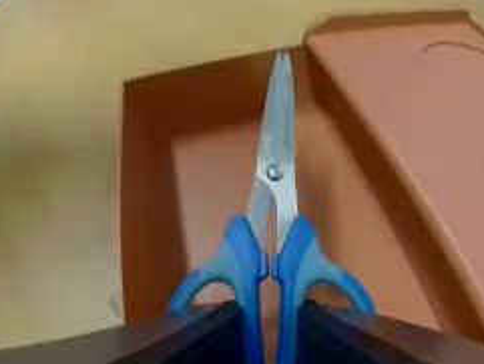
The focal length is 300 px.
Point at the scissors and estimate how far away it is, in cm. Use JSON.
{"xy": [242, 262], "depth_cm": 10.3}
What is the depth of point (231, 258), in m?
0.104
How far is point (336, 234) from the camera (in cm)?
17.7
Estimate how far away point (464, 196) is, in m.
0.116
